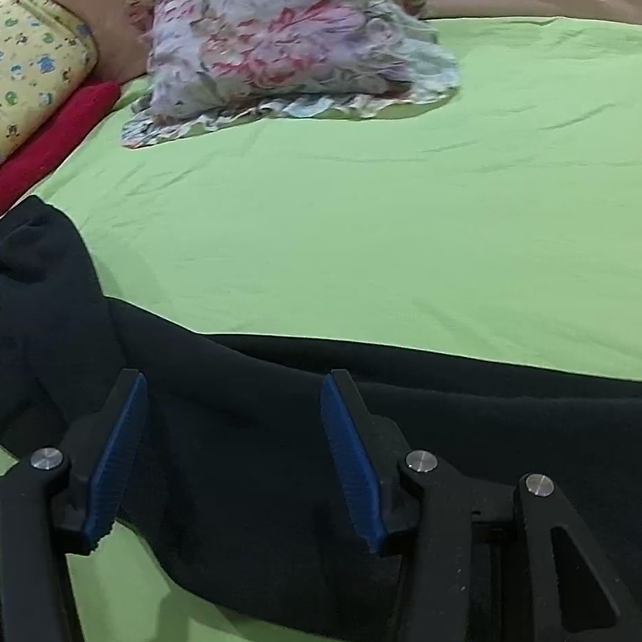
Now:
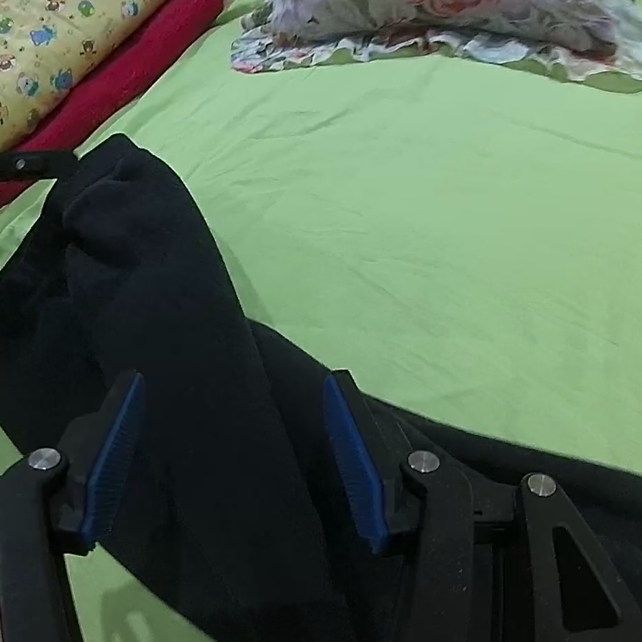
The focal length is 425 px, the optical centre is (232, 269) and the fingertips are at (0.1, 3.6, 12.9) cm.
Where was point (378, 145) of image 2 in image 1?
[209, 189]
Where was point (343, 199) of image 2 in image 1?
[181, 227]
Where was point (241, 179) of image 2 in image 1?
[119, 222]
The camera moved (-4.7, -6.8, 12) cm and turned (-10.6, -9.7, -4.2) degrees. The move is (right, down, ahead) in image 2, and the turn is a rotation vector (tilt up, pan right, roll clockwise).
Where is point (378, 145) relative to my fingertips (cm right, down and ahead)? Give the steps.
In image 1: (209, 189)
Lens distortion: too large to triangulate
Depth: about 27.7 cm
Right of the camera: about 10.3 cm
Down from the camera: about -8.8 cm
Offset = (right, down, depth) - fingertips = (10.3, -8.8, 27.7) - (0.1, 3.6, 12.9) = (10.2, -12.4, 14.8) cm
Would closing now pinch that exact spot? no
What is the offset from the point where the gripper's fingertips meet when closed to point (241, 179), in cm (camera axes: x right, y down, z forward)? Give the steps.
In image 1: (119, 222)
Lens distortion: too large to triangulate
Depth: about 31.9 cm
Right of the camera = (x - centre x) * depth / focal length = (241 - 232) * 31.9 / 425 = 0.7 cm
Down from the camera = (y - centre y) * depth / focal length = (179 - 269) * 31.9 / 425 = -6.8 cm
Offset = (right, down, depth) - fingertips = (0.7, -6.8, 31.9) - (0.1, 3.6, 12.9) = (0.6, -10.4, 19.0) cm
Would closing now pinch that exact spot? no
